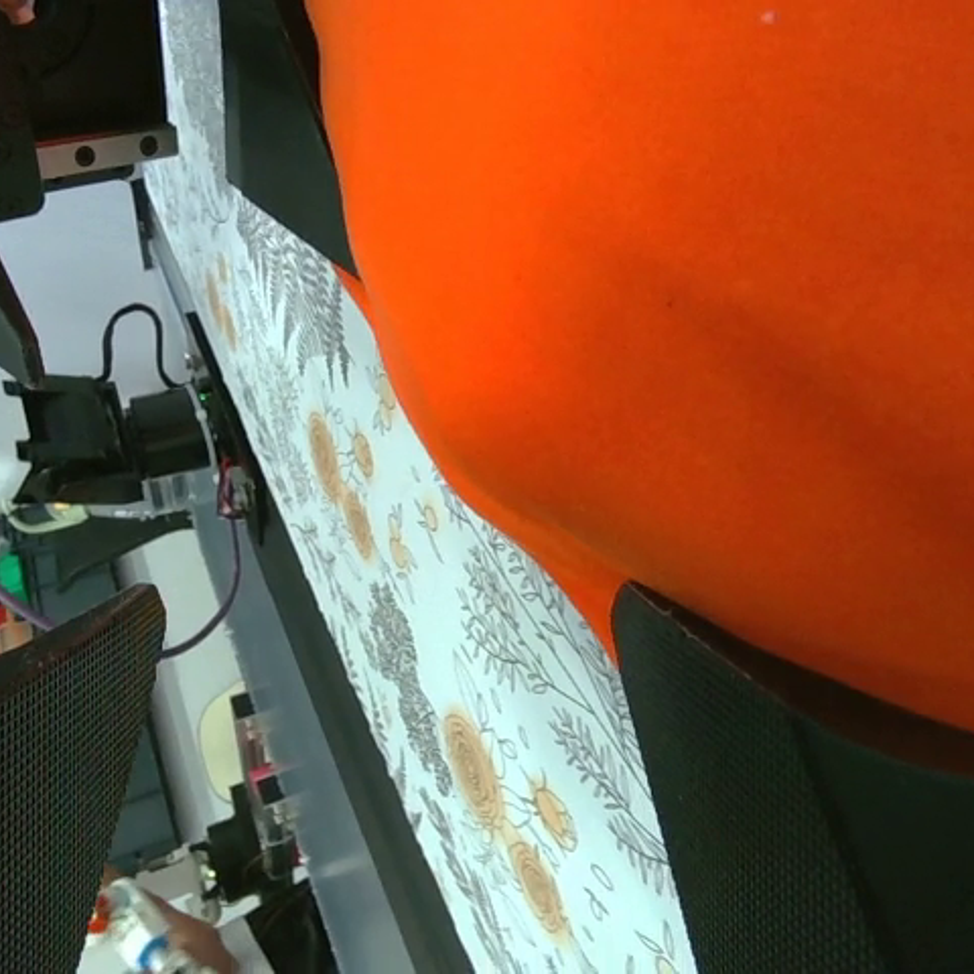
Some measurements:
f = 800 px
Query: Would the orange-red fabric at (701, 258) be right of centre in a horizontally flipped copy of this image?
Result: no
Query: Which side of centre, right or left, is the only one the part of the orange-red fabric at (701, 258) is present in?
Result: right
